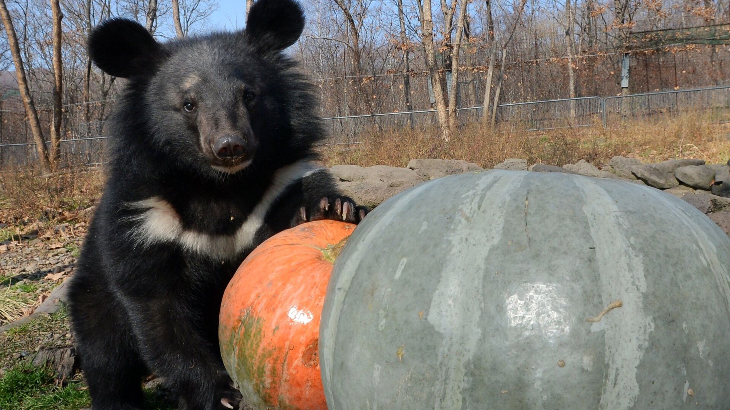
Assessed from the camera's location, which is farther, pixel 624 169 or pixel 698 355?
pixel 624 169

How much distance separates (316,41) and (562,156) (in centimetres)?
2019

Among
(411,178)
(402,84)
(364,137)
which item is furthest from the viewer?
(402,84)

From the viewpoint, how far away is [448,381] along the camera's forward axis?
149 cm

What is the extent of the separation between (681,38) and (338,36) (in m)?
14.2

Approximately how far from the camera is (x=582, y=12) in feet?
101

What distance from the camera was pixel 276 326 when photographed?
2068mm

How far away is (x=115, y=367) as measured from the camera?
10.3ft

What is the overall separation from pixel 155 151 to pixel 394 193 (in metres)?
3.50

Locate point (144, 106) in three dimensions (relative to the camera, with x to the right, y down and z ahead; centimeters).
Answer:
(-113, -51, 305)

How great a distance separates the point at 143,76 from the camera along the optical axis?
10.2ft

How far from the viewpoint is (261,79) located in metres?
3.08

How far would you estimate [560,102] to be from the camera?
19.9 metres

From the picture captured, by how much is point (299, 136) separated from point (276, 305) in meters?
1.29

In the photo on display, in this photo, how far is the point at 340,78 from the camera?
72.0 feet

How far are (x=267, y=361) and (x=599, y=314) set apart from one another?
114 centimetres

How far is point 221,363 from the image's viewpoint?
276 cm

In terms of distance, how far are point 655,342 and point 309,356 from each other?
3.65ft

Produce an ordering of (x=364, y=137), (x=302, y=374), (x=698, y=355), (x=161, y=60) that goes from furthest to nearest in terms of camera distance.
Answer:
(x=364, y=137), (x=161, y=60), (x=302, y=374), (x=698, y=355)

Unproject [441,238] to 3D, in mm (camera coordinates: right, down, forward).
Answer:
(212, 95, 1655)

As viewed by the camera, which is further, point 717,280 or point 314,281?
point 314,281

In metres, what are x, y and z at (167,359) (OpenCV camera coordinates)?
(-0.88, 0.69, 2.65)

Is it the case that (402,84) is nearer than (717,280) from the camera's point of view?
No
